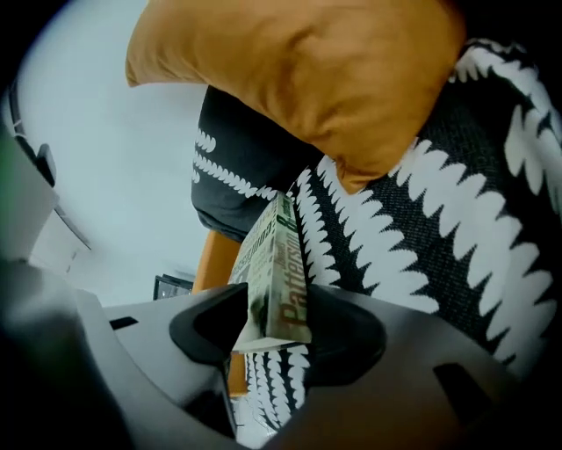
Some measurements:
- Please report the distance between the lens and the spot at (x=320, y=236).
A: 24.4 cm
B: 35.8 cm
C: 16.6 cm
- C
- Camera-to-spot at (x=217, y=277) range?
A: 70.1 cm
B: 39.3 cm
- B
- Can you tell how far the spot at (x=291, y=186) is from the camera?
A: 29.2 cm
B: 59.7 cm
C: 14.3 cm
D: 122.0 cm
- A
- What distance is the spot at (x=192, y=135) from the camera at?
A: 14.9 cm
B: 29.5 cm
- B
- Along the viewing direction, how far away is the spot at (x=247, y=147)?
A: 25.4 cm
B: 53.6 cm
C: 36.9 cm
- A
